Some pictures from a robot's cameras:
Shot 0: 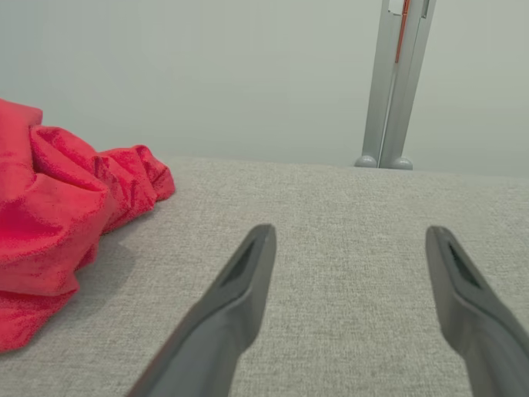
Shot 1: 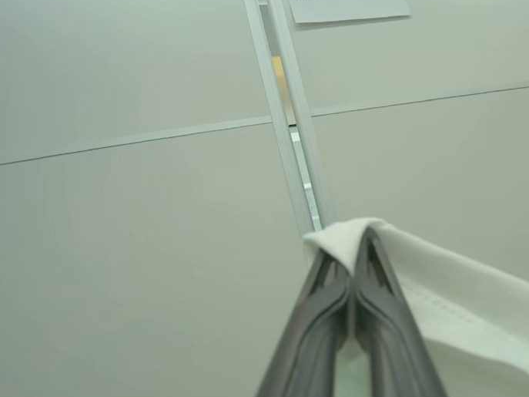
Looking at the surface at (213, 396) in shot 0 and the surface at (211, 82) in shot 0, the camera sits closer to the surface at (213, 396) in shot 0.
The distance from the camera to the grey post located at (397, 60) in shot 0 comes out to 56.5 centimeters.
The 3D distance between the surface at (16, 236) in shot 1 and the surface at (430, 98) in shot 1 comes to 90.6 centimeters.
